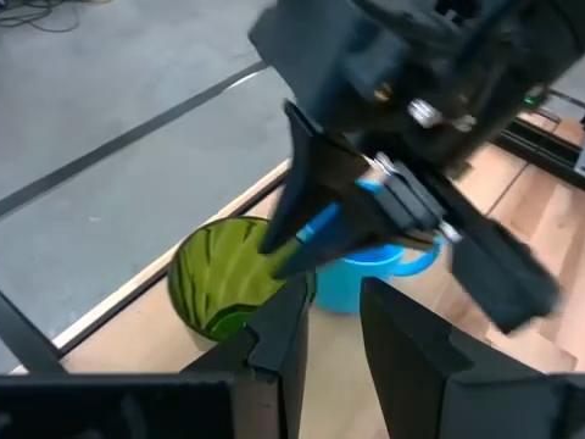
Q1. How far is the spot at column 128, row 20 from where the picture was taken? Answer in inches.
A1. 100.3 inches.

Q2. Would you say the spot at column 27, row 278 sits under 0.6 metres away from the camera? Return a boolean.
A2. False

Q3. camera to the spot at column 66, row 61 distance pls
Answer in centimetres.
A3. 217.2 centimetres.

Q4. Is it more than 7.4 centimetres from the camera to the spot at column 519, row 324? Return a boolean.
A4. True

